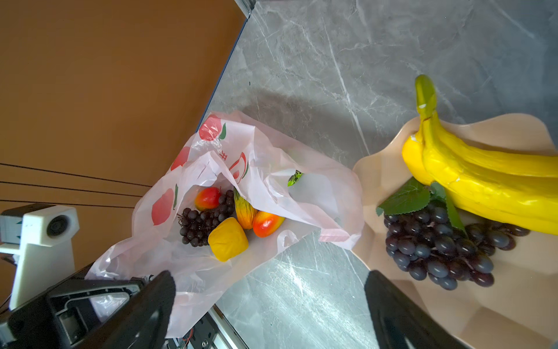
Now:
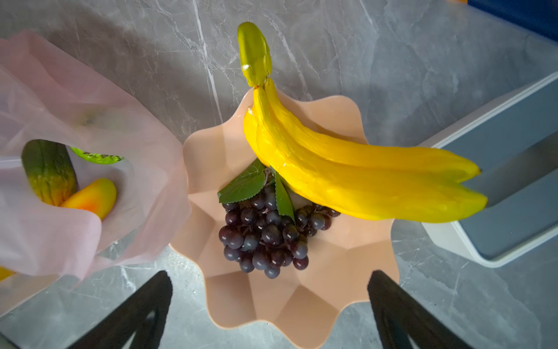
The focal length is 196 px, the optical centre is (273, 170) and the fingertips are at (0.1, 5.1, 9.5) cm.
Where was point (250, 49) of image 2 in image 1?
[425, 92]
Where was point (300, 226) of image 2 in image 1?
[474, 242]
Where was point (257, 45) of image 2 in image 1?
[429, 88]
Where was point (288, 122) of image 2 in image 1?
[453, 143]
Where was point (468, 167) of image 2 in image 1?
out of view
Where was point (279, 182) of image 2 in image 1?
[448, 197]
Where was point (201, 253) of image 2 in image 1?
[369, 258]
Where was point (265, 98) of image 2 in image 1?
[432, 126]
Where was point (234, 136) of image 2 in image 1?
[390, 160]
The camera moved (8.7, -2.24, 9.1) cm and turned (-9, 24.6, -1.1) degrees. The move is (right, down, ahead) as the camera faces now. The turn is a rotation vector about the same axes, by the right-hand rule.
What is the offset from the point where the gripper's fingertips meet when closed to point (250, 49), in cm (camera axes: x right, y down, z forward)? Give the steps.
Same point in image 1: (425, 92)
Lens distortion: small
Without the rotation = (425, 92) rotated by (9, -24.6, 1.1) degrees = (326, 75)
Shift in x = 326 - 250 = 76 px
Pixels from centre = 326 - 273 = 53 px
Depth = (focal length · move right - pixels from centre · move ahead) / shift = (196 · 8.7 - 53 · 9.1) / 76 = (1705.2 - 482.3) / 76 = 1222.9 / 76 = 16.1 cm
Right of the camera ≈ -1.8 cm
Down from the camera ≈ -9.3 cm
From the fingertips = (right, down, depth) - fingertips = (-1.8, -9.3, 16.1) - (0.1, 5.1, 9.5) = (-1.9, -14.4, 6.6) cm
Between the fingers? no
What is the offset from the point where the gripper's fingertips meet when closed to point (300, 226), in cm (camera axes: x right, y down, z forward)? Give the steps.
Same point in image 1: (474, 242)
Lens distortion: small
Without the rotation = (474, 242) rotated by (9, -24.6, 1.1) degrees = (344, 197)
Shift in x = 344 - 300 = 44 px
Pixels from centre = 344 - 273 = 71 px
Depth = (focal length · move right - pixels from centre · move ahead) / shift = (196 · 8.7 - 71 · 9.1) / 44 = (1705.2 - 646.1) / 44 = 1059.1 / 44 = 24.1 cm
Right of the camera ≈ 3.4 cm
Down from the camera ≈ 6.4 cm
From the fingertips = (right, down, depth) - fingertips = (3.4, 6.4, 24.1) - (0.1, 5.1, 9.5) = (3.3, 1.3, 14.6) cm
Between the fingers? no
